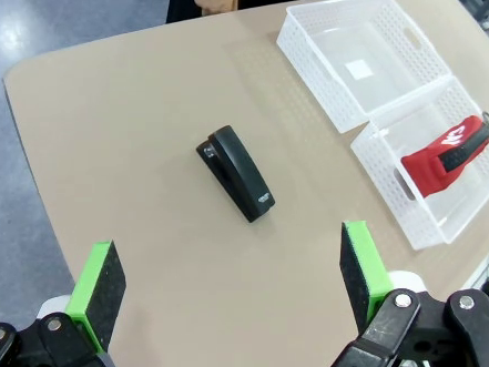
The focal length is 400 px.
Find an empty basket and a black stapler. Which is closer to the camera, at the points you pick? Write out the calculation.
Empty basket: pixel (315, 72), depth ≈ 59.7 cm
Black stapler: pixel (234, 173), depth ≈ 46.8 cm
Compare the depths: 46.8 < 59.7
Closer to the camera: black stapler
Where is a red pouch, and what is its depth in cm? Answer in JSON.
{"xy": [445, 156], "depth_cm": 50.8}
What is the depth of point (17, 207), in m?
1.26
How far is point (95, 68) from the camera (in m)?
0.55
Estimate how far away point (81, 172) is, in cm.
46.6
